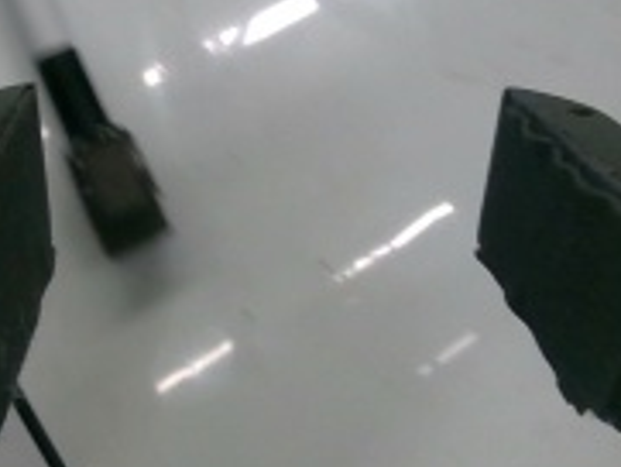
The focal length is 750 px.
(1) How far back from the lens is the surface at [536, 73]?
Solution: about 20.4 centimetres
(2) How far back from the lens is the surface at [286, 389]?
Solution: about 17.6 centimetres
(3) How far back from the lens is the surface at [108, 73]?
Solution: about 16.2 centimetres
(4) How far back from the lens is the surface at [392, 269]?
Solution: about 18.7 centimetres
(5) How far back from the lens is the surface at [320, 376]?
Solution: about 18.0 centimetres
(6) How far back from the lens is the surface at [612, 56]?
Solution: about 21.3 centimetres
